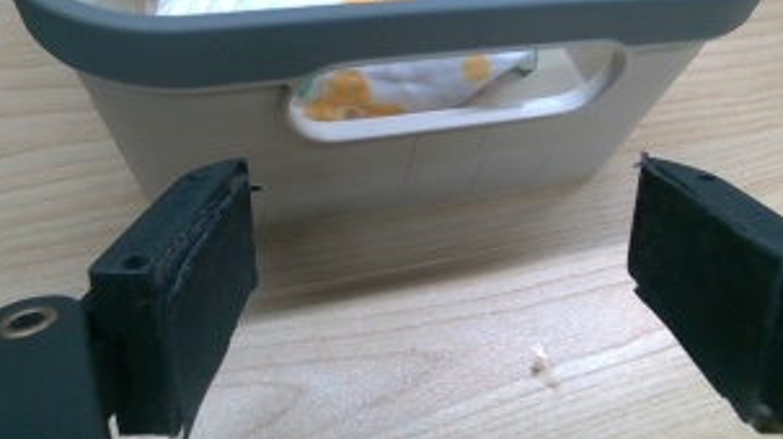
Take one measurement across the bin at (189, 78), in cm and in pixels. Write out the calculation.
True span ≈ 15.7 cm
Edges: (34, 37), (714, 37)
Span in pixels = 714 - 34 = 680 px
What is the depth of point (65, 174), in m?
0.186
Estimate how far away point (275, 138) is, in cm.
13.9
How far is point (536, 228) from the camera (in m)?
0.193
